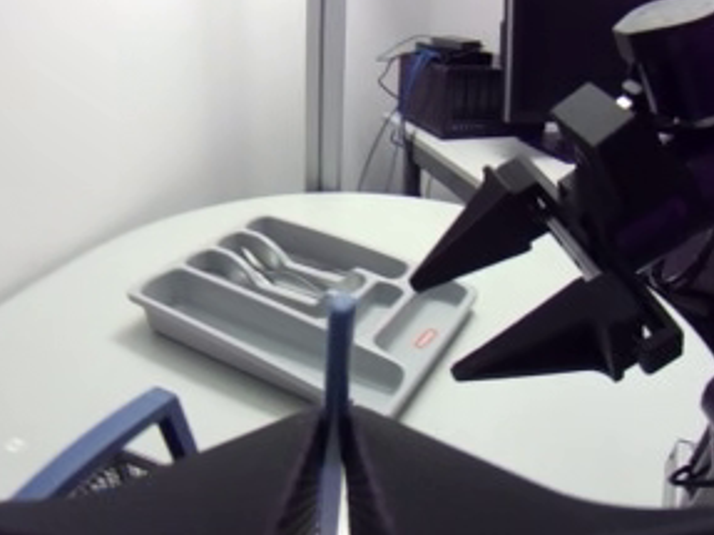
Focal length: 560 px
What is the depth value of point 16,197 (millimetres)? 725 mm.
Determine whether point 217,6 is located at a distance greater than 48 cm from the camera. Yes
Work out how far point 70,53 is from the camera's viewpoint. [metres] About 0.74 m.
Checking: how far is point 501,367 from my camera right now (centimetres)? Around 25 cm.
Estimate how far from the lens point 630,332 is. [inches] Approximately 9 in.
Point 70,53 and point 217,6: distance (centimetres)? About 37 cm apart.
